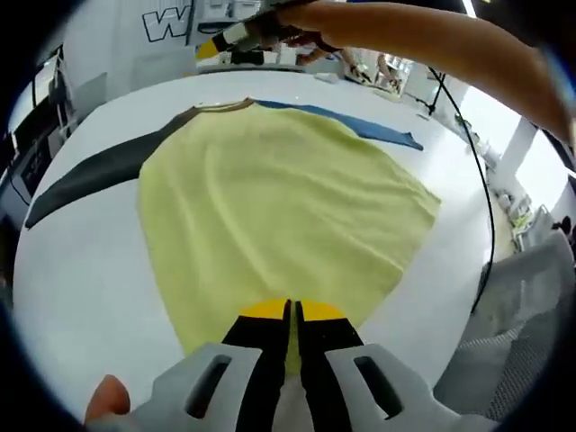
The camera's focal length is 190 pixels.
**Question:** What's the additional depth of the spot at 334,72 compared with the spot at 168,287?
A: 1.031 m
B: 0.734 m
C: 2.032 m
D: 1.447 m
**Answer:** A

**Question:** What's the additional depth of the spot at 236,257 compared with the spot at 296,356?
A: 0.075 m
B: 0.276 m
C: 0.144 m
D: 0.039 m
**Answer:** D

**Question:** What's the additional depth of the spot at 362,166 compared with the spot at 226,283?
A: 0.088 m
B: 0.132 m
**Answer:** B

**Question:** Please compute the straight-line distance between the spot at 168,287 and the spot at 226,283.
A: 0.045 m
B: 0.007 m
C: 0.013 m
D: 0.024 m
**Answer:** A

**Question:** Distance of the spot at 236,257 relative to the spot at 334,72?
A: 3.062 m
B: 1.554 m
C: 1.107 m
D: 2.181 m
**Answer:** B

